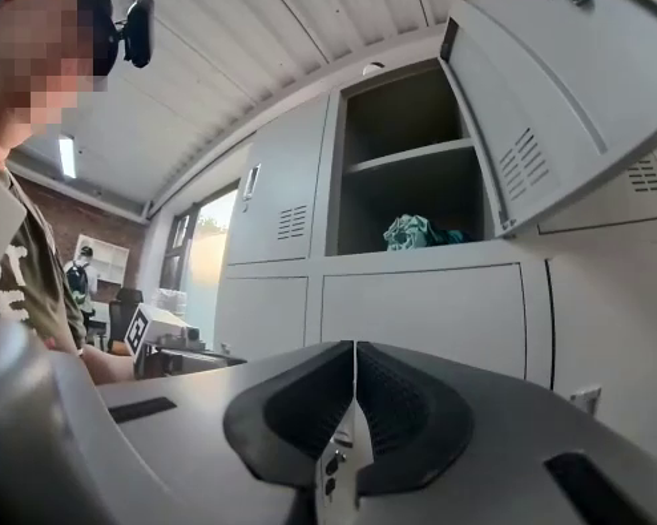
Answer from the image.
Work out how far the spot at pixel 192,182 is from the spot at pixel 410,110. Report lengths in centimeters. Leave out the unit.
271
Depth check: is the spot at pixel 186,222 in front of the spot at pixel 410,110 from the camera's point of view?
Nope
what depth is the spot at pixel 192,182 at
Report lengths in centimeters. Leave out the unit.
222
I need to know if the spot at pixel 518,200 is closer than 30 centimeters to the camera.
Yep
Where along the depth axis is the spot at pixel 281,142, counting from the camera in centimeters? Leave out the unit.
46
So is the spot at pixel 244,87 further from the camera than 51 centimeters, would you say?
Yep
